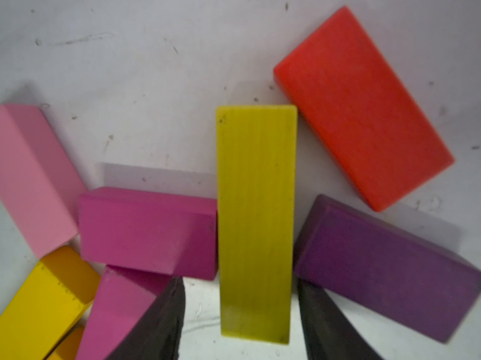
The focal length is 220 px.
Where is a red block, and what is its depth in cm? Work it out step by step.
Pixel: (361, 110)
Opposite edges: (307, 37), (415, 189)
Size in the image = √((415 − 307)² + (189 − 37)²) = 186 px
Actual size ≈ 6.0 cm
Depth = focal length × actual size ÷ size in the image = 220 × 6.0 ÷ 186 = 7.1 cm
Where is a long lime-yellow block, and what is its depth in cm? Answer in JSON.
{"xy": [257, 222], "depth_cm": 7.9}
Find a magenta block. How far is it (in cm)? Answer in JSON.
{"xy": [143, 229], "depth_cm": 8.9}
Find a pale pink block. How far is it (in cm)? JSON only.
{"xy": [23, 177], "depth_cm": 9.4}
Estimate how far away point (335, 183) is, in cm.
9.0
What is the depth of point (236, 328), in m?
0.086
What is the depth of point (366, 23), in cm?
7.9
